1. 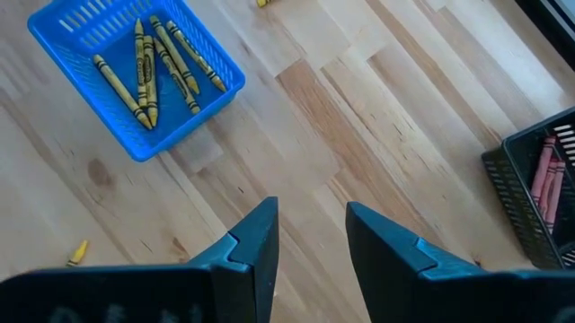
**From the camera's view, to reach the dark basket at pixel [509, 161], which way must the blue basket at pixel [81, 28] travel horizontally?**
Right

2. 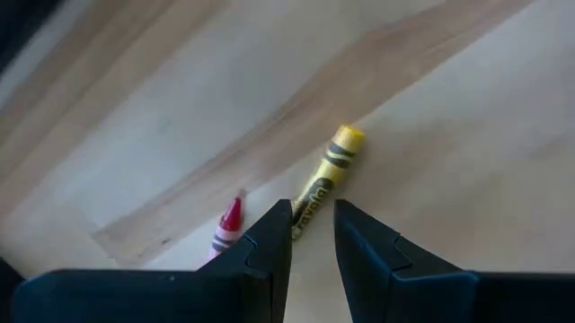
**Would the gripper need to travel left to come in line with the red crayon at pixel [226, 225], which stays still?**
Yes

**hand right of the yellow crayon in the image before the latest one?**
Yes

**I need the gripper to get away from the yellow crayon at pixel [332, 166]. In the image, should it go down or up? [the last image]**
Down

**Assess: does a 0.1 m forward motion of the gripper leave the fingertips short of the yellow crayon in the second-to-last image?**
Yes

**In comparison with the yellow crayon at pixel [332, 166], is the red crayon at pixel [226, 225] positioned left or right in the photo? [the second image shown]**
Left

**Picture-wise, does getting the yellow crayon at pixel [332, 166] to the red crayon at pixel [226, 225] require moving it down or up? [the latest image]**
Down

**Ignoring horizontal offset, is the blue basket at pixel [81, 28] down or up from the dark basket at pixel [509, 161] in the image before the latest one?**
Up

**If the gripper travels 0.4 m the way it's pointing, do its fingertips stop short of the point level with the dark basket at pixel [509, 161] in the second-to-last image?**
No

